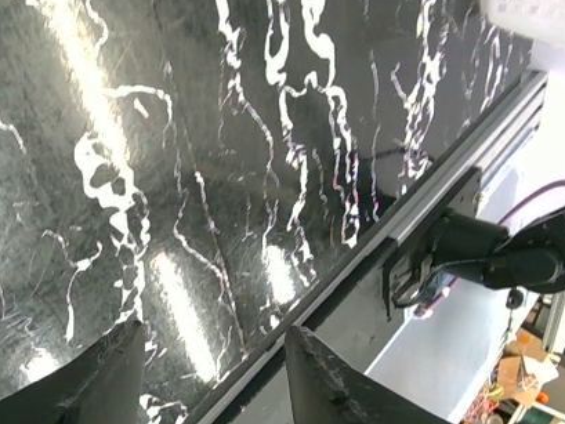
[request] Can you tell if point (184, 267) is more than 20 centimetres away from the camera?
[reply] yes
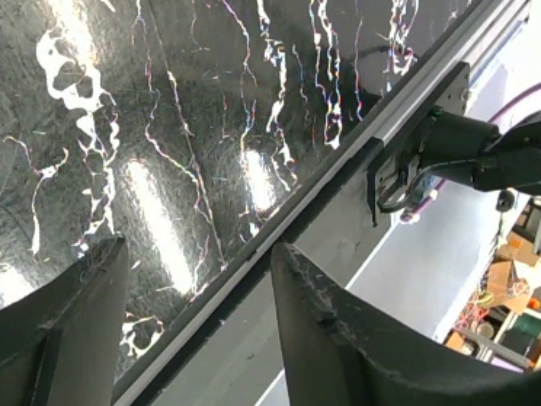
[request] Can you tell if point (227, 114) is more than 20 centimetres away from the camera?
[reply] yes
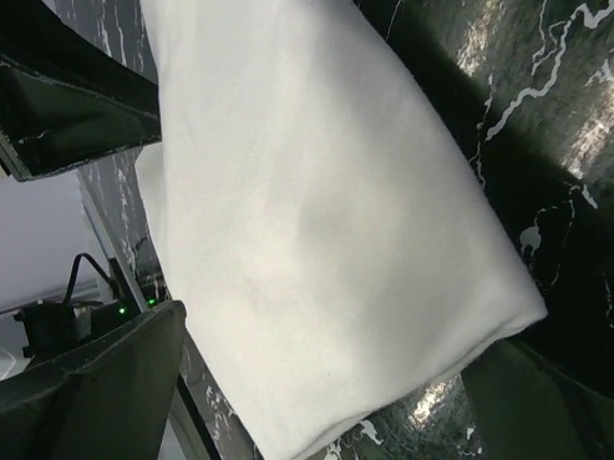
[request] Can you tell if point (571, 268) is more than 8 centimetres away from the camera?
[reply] yes
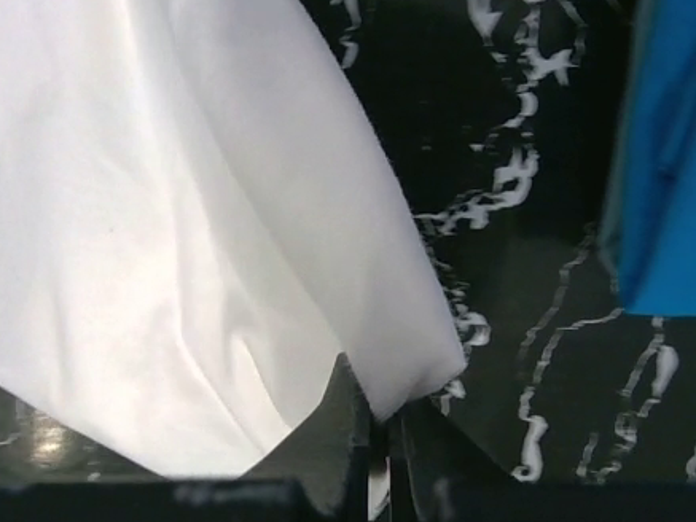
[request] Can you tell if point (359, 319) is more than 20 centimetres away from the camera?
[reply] no
